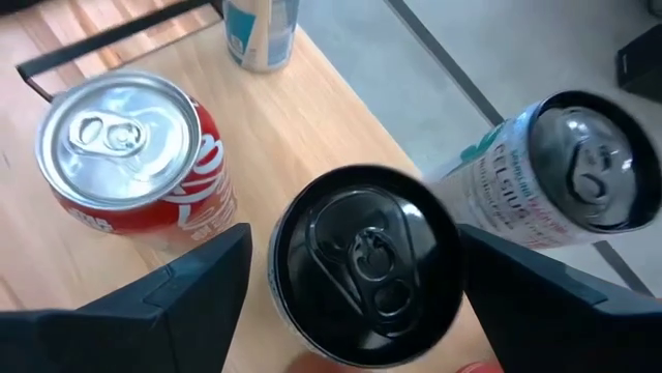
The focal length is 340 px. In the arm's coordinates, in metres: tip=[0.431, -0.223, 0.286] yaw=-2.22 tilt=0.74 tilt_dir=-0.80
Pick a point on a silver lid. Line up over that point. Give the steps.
Silver lid: at (118, 138)
Spot straight below the gripper: (361, 240)
Error right in the picture ≈ -0.086 m
Error up in the picture ≈ 0.036 m
Picture right, in the arm's axes = (cos(yaw), sin(yaw)) = (cos(-2.22), sin(-2.22)) = (-0.605, -0.797)
Picture up, in the arm's axes = (-sin(yaw), cos(yaw)) = (0.797, -0.605)
Move = error right × picture right + error up × picture up = -0.086 × (-0.605, -0.797) + 0.036 × (0.797, -0.605) = (0.081, 0.047) m
New position = tip + move = (0.431, -0.223) + (0.081, 0.047) = (0.512, -0.176) m
Length of the move = √(0.081² + 0.047²) = 0.094 m
Lined up already (within 0.02 m)? 0.094 ≥ 0.02, so no
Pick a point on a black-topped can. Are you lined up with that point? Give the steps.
Black-topped can: at (366, 250)
Spot straight below the gripper: (361, 240)
Error right in the picture ≈ -0.002 m
Error up in the picture ≈ -0.005 m
Picture right, in the arm's axes = (cos(yaw), sin(yaw)) = (cos(-2.22), sin(-2.22)) = (-0.605, -0.797)
Picture up, in the arm's axes = (-sin(yaw), cos(yaw)) = (0.797, -0.605)
Move = error right × picture right + error up × picture up = -0.002 × (-0.605, -0.797) + (-0.005) × (0.797, -0.605) = (-0.003, 0.005) m
New position = tip + move = (0.431, -0.223) + (-0.003, 0.005) = (0.428, -0.218) m
Length of the move = √((-0.003)² + 0.005²) = 0.006 m
Lined up (within 0.02 m)? 0.006 < 0.02, so yes
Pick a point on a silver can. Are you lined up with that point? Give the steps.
Silver can: at (552, 185)
Spot straight below the gripper: (361, 240)
Error right in the picture ≈ 0.062 m
Error up in the picture ≈ 0.018 m
Picture right, in the arm's axes = (cos(yaw), sin(yaw)) = (cos(-2.22), sin(-2.22)) = (-0.605, -0.797)
Picture up, in the arm's axes = (-sin(yaw), cos(yaw)) = (0.797, -0.605)
Move = error right × picture right + error up × picture up = 0.062 × (-0.605, -0.797) + 0.018 × (0.797, -0.605) = (-0.023, -0.060) m
New position = tip + move = (0.431, -0.223) + (-0.023, -0.060) = (0.408, -0.283) m
Length of the move = √((-0.023)² + (-0.060)²) = 0.064 m
Lined up (within 0.02 m)? 0.064 ≥ 0.02, so no
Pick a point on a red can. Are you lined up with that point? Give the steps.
Red can: at (131, 154)
Spot straight below the gripper: (361, 240)
Error right in the picture ≈ -0.081 m
Error up in the picture ≈ 0.030 m
Picture right, in the arm's axes = (cos(yaw), sin(yaw)) = (cos(-2.22), sin(-2.22)) = (-0.605, -0.797)
Picture up, in the arm's axes = (-sin(yaw), cos(yaw)) = (0.797, -0.605)
Move = error right × picture right + error up × picture up = -0.081 × (-0.605, -0.797) + 0.030 × (0.797, -0.605) = (0.073, 0.046) m
New position = tip + move = (0.431, -0.223) + (0.073, 0.046) = (0.504, -0.177) m
Length of the move = √(0.073² + 0.046²) = 0.086 m
Lined up (within 0.02 m)? 0.086 ≥ 0.02, so no
